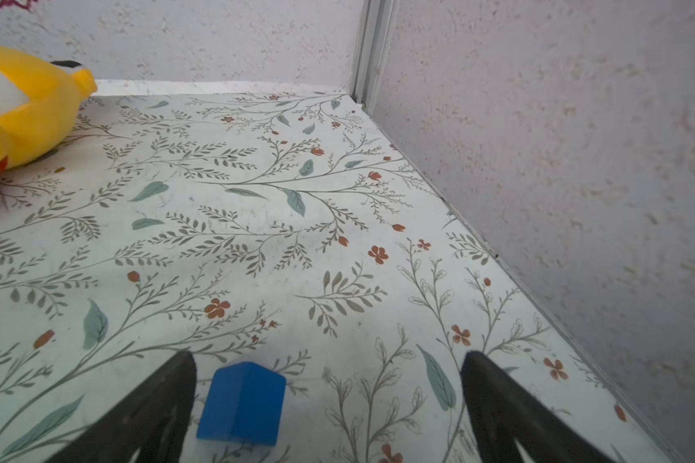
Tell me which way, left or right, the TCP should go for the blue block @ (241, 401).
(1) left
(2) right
1

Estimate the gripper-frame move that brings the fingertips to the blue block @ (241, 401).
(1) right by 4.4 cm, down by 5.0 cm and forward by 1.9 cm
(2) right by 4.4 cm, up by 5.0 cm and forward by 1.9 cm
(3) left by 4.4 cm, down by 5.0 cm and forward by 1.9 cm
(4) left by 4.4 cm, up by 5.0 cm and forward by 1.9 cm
3

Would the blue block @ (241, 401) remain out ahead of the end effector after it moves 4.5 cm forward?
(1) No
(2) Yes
1

